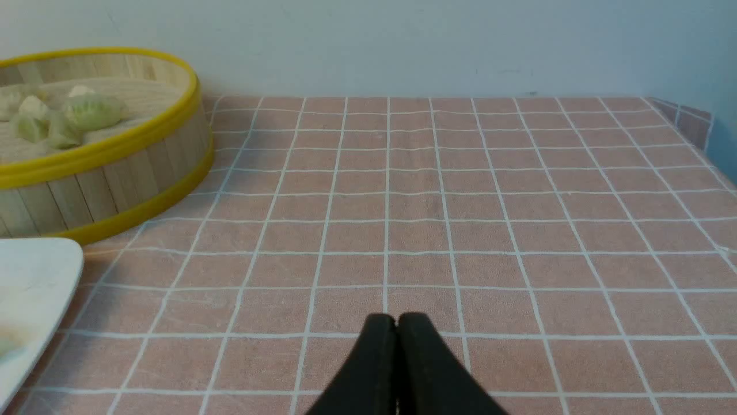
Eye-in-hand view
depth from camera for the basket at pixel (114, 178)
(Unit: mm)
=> 380 mm.
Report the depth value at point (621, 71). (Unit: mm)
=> 585 mm.
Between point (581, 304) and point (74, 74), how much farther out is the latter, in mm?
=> 212 mm.
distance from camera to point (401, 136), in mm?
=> 524 mm.
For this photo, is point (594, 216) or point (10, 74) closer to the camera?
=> Point (594, 216).
